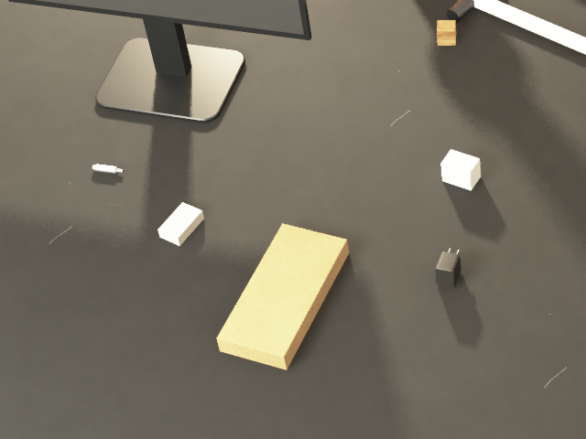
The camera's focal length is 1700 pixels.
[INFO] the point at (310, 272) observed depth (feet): 8
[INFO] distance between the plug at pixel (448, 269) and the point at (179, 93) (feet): 2
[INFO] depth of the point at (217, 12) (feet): 9
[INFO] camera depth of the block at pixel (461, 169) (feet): 8
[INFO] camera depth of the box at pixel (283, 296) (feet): 8
